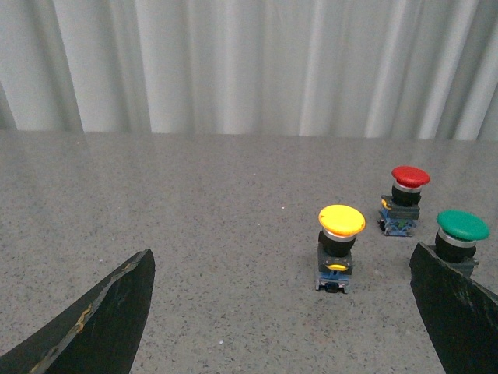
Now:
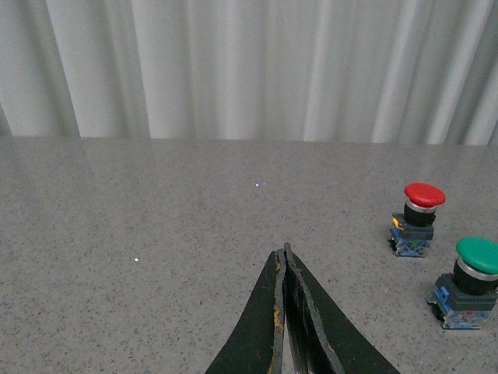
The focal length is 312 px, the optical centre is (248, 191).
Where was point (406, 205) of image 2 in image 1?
[393, 186]
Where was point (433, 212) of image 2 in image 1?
[418, 192]
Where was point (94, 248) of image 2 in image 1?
[99, 229]
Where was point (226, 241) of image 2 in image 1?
[224, 222]
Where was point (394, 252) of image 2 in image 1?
[383, 232]
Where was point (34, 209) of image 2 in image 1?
[41, 195]
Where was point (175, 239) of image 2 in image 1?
[176, 221]
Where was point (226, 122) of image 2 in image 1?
[224, 117]
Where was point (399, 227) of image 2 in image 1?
[387, 207]
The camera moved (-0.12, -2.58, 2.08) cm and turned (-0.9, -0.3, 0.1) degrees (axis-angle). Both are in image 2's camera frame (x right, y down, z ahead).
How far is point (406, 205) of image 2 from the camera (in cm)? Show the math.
Same point in image 1: (393, 186)
Lens distortion: small
With the camera's turn undone = (393, 186) rotated by (0.9, 0.3, -0.1) degrees = (395, 181)
Disparity in y = 181 - 205 = -24 px
Pixels from centre = 181 - 191 = -10 px
Depth = (focal length × move down - pixels from centre × move ahead) / disparity = (312 × (-2.58) - (-10) × 2.08) / (-24) = (-804.96 - (-20.8)) / (-24) = -784.16 / (-24) = 32.7 cm
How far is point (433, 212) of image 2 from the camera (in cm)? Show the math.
Same point in image 1: (418, 192)
Lens distortion: small
With the camera's turn undone = (418, 192) rotated by (0.9, 0.3, -0.1) degrees = (420, 187)
Disparity in y = 187 - 212 = -25 px
Pixels from centre = 187 - 191 = -4 px
Depth = (focal length × move down - pixels from centre × move ahead) / disparity = (312 × (-2.58) - (-4) × 2.08) / (-25) = (-804.96 - (-8.32)) / (-25) = -796.64 / (-25) = 31.9 cm
